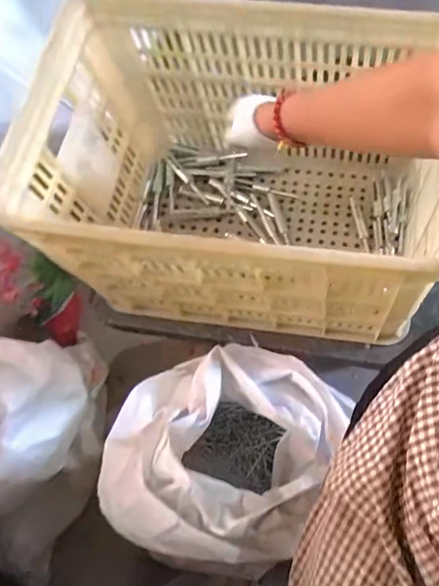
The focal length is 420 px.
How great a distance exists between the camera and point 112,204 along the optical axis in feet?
2.474

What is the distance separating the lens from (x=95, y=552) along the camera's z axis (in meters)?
0.874

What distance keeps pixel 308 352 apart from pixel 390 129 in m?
0.407

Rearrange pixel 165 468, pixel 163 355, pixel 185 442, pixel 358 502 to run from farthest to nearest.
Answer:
pixel 163 355 → pixel 185 442 → pixel 165 468 → pixel 358 502

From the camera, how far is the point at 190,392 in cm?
64.1

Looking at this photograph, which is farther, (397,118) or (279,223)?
(279,223)

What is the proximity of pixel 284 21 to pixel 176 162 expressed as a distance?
320 millimetres

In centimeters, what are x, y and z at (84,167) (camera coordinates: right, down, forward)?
(-18.0, -17.5, 68.4)

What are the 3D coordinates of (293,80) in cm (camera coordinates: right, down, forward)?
(12.0, -31.3, 65.0)

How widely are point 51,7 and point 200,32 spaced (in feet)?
1.778

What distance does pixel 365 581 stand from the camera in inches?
12.56

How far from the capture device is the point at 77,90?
660mm

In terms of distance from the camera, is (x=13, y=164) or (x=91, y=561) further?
(x=91, y=561)

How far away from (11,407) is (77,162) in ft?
1.138

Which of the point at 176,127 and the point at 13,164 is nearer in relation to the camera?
the point at 13,164

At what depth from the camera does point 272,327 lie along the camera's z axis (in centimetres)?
69.0

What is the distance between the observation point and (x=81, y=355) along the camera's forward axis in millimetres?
887

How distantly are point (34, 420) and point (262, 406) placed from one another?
0.316m

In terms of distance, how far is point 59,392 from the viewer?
2.201 ft

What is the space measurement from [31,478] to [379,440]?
536mm

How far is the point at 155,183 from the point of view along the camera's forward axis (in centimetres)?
81.7

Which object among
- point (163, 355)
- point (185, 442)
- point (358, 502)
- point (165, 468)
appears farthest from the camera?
point (163, 355)

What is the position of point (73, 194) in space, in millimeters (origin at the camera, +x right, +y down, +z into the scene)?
(-190, -131, 660)
